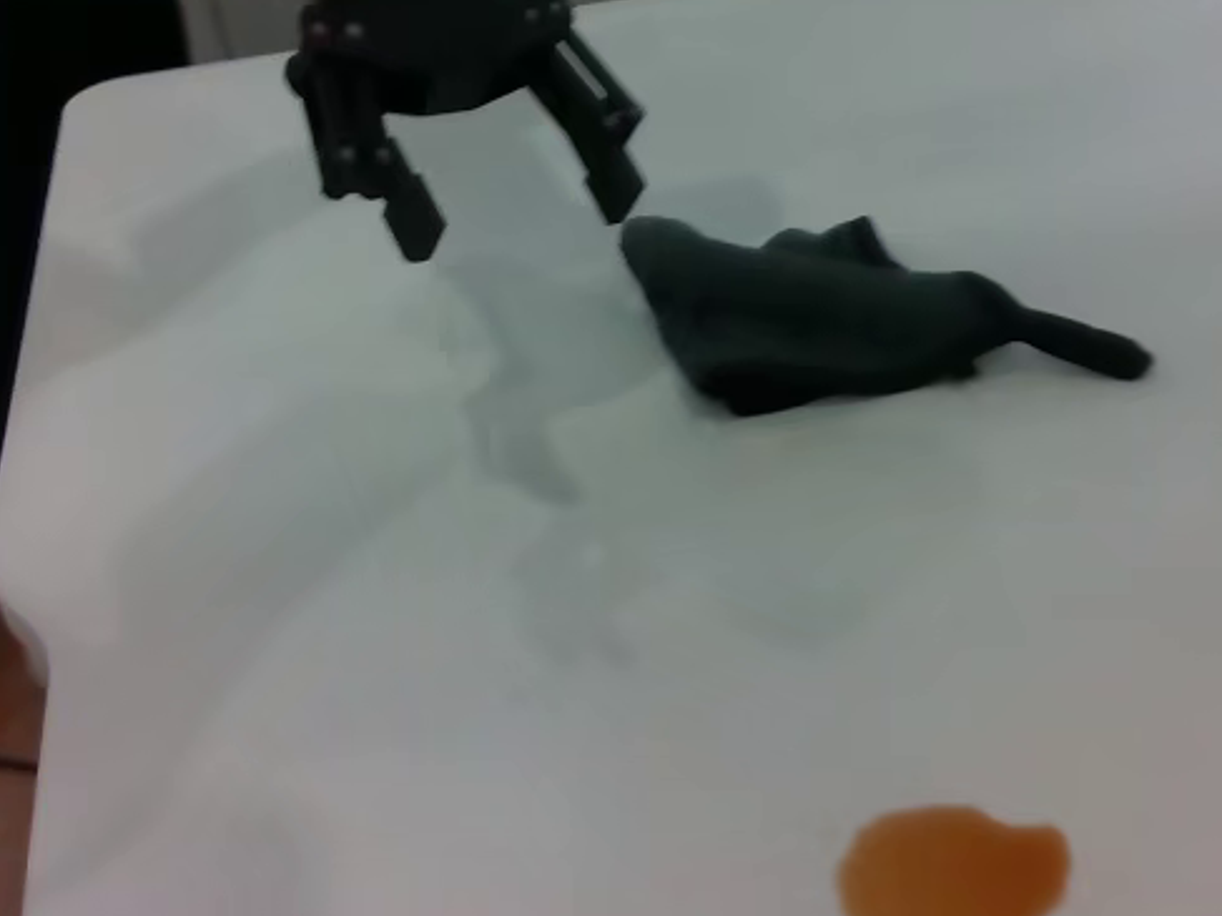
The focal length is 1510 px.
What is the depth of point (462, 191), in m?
0.647
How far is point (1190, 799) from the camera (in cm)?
37.2
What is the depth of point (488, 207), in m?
0.636
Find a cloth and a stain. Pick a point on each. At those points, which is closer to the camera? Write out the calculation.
Cloth: at (791, 322), depth ≈ 51.6 cm
Stain: at (947, 887), depth ≈ 35.4 cm
Comparison: 35.4 < 51.6
Answer: stain
